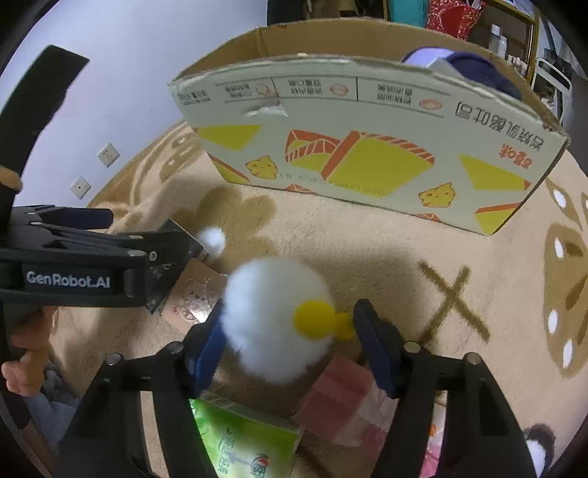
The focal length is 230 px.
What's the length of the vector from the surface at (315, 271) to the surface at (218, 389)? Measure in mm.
about 103 mm
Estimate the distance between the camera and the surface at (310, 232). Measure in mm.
about 162 mm
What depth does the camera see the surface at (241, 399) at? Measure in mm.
about 116 mm
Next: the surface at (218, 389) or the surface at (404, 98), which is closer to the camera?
the surface at (404, 98)
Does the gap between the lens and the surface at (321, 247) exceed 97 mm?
yes
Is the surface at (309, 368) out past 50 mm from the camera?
yes
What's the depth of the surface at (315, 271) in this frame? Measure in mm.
about 148 mm
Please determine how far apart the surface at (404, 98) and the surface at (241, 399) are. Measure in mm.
about 185 mm
